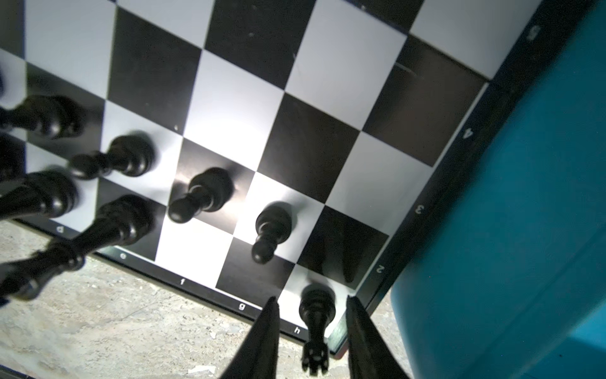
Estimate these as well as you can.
### If you swept your gaze across the photo from one side edge to the other, which edge, left or right, should you start from to reach the pawn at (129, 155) as late as possible?
1. left 2. right
2. right

### Which side of the pawn is its near side to the gripper, left or right, as the camera sees it?
1. right 2. left
1. right

